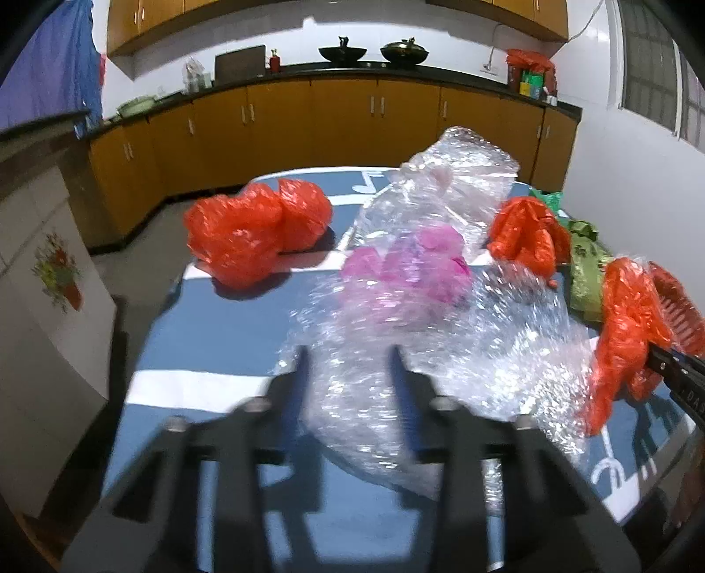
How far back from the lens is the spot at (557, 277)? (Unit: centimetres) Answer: 23
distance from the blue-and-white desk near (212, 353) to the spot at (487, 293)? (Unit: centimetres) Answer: 20
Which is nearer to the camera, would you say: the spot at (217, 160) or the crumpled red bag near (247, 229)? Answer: crumpled red bag near (247, 229)
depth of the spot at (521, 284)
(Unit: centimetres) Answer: 18
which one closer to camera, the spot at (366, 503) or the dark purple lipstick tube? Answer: no dark purple lipstick tube visible
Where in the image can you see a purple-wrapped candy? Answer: not in view
